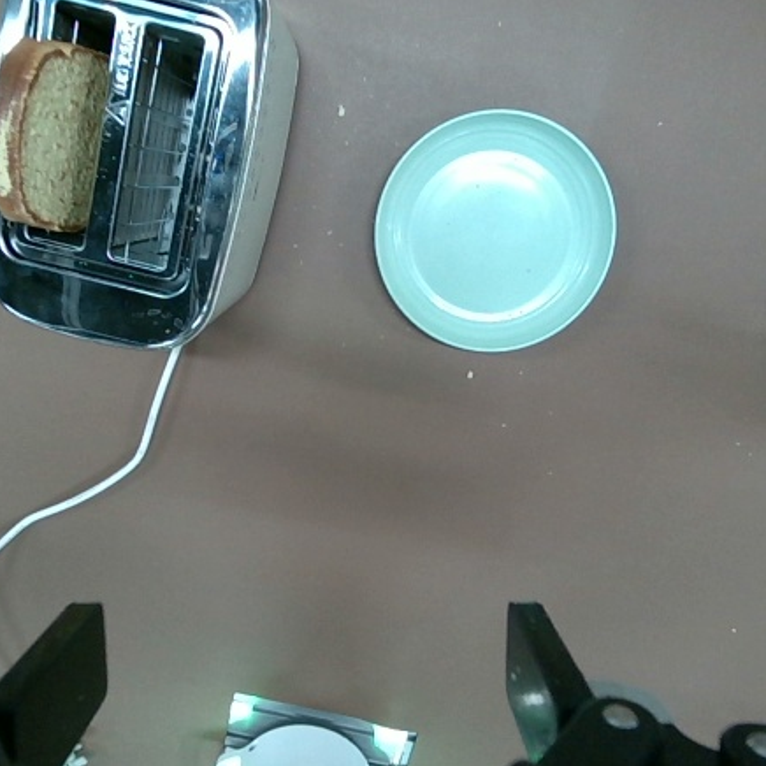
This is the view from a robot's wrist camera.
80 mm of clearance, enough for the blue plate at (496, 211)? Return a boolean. false
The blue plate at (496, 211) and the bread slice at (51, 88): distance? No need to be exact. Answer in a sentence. Measured point to point, the blue plate at (496, 211) and the bread slice at (51, 88) are 352 mm apart.
